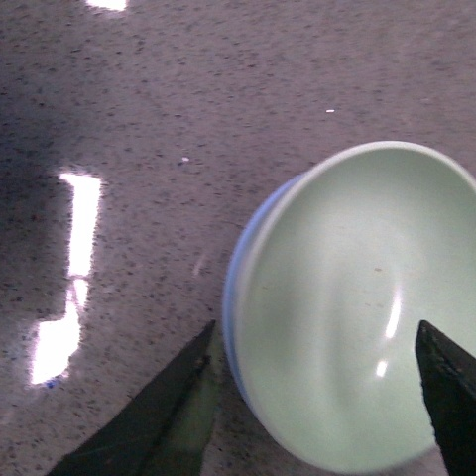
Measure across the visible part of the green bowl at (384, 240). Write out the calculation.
Real size ≈ 13.9 cm
Edges: (269, 432), (469, 175)
Size in pixels = √((469 − 269)² + (432 − 175)²) = 326 px
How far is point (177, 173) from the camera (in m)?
0.204
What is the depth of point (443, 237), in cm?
20.5
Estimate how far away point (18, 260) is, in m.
0.177
